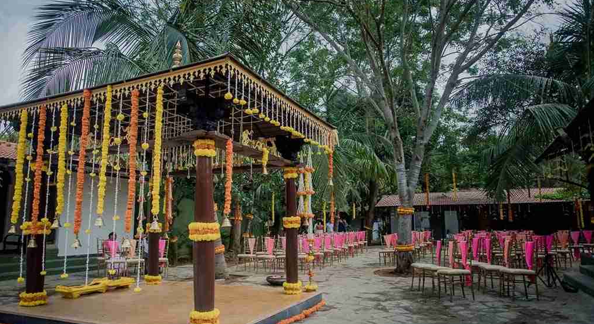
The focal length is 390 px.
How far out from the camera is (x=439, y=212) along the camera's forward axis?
1037 inches

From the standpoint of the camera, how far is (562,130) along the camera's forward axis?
30.3 ft

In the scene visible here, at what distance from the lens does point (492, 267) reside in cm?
799

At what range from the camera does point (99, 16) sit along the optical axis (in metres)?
8.87

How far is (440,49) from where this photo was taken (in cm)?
1086

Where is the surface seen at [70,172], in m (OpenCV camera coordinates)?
(-3.80, 0.18, 6.55)

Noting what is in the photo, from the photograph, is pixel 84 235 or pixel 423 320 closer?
pixel 423 320

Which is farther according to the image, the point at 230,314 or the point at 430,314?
the point at 430,314

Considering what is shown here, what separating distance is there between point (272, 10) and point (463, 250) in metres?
8.09

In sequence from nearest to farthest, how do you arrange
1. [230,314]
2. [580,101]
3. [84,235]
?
1. [230,314]
2. [580,101]
3. [84,235]

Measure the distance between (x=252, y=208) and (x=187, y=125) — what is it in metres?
7.39

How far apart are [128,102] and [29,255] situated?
10.5 ft

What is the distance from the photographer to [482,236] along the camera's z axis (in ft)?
39.1

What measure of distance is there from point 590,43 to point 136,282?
1362 cm

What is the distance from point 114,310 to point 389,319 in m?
4.23

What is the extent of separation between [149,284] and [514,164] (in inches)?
426

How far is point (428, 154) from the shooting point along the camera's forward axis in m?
23.5

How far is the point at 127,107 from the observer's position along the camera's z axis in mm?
6772

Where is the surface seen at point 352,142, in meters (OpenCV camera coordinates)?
(2.05, -0.71, 14.58)

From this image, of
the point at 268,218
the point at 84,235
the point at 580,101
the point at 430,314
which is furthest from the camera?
the point at 268,218

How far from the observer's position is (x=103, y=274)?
36.6ft

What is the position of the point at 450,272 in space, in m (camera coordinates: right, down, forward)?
(2.90, 2.09, 7.46)

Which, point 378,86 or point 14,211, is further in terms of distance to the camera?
point 378,86
